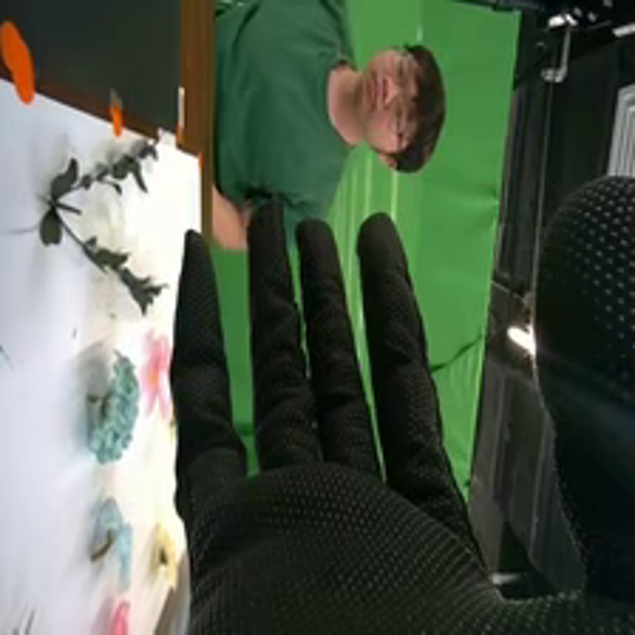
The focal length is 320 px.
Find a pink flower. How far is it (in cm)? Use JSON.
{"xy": [154, 381], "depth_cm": 32.9}
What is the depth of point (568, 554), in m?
1.925
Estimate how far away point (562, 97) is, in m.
2.199
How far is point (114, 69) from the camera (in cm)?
24.5
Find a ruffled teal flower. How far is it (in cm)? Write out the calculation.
Position in the image: (114, 418)
Opposite edges: (94, 405), (137, 408)
Size in the image = √((137 − 94)² + (408 − 405)²) = 43 px
Real size ≈ 2.9 cm
Depth = focal length × real size / size in the image = 320 × 2.9 / 43 = 21.6 cm
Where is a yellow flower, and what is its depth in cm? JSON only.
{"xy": [163, 557], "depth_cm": 34.6}
